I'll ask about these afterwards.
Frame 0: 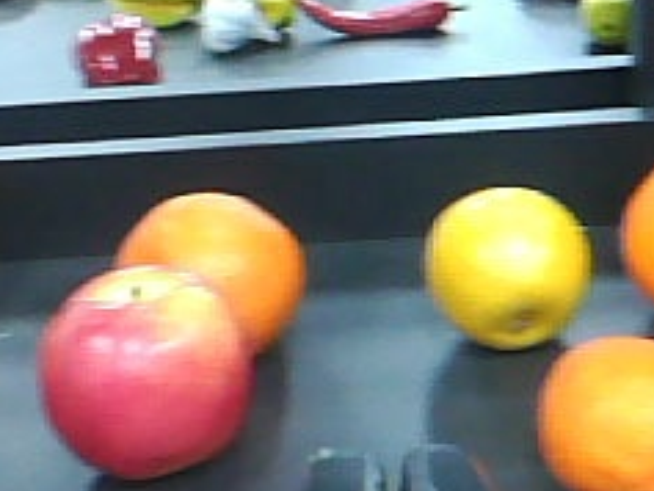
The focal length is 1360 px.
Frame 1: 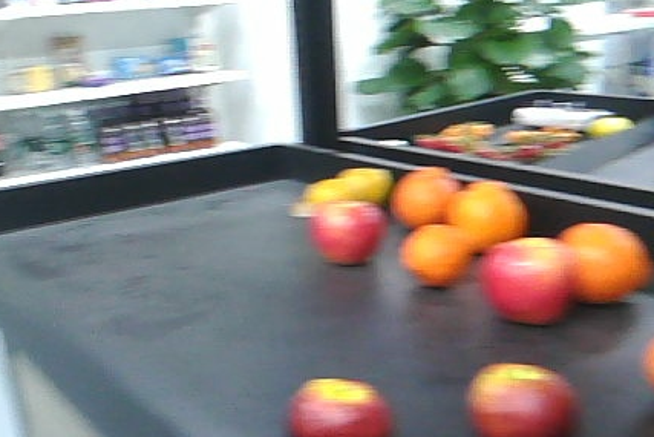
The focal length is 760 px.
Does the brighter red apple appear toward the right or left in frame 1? right
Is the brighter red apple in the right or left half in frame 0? left
